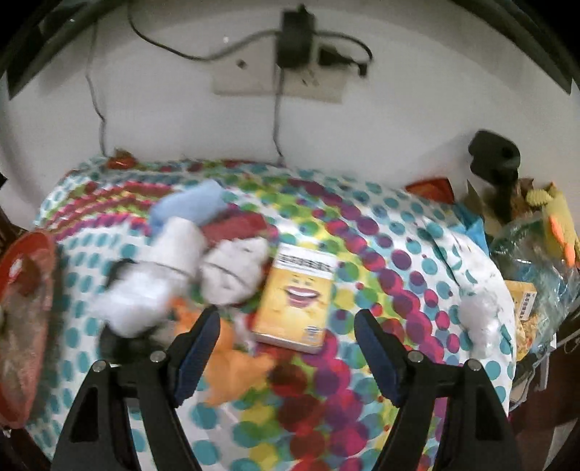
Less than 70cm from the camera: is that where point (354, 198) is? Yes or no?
yes
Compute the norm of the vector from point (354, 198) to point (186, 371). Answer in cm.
28.7cm
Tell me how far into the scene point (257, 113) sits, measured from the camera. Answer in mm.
263mm
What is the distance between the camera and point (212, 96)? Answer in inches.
9.6in
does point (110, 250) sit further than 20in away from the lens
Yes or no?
no
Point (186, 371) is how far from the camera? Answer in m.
0.068m
